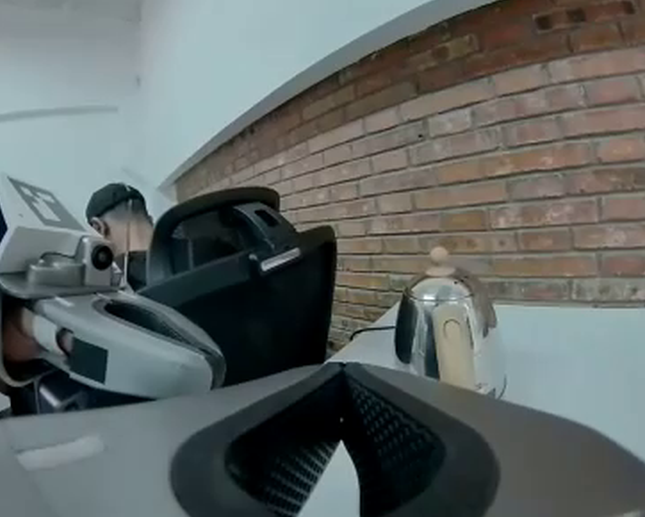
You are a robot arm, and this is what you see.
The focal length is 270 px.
### Compared to the kettle at (442, 323), how much farther from the lens is point (387, 177) (m)?
Point (387, 177) is 0.442 m farther back.

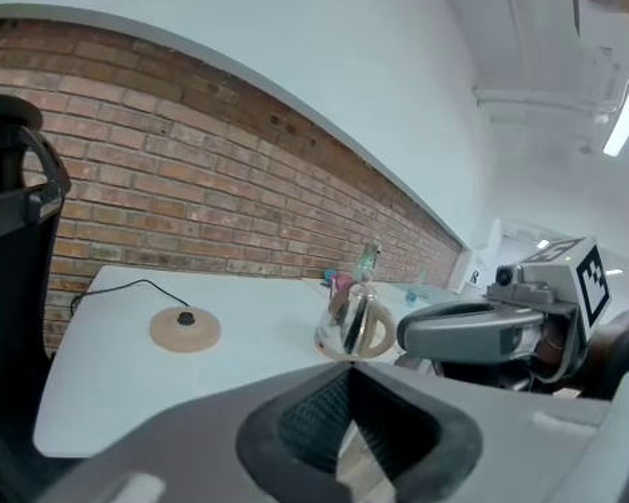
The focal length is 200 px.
### Compared to the kettle at (354, 319), how much farther from the lens is point (310, 192) (m)?
Point (310, 192) is 0.447 m farther back.

